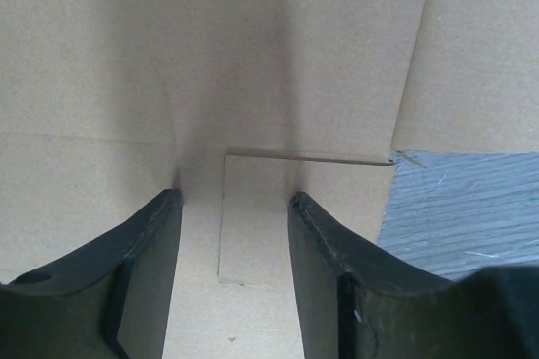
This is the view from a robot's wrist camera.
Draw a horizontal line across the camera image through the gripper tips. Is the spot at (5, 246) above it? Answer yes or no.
No

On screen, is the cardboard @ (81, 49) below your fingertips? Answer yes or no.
No

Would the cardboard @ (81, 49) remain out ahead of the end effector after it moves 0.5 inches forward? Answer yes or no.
Yes

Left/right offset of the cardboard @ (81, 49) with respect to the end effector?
Left: 1.9 inches

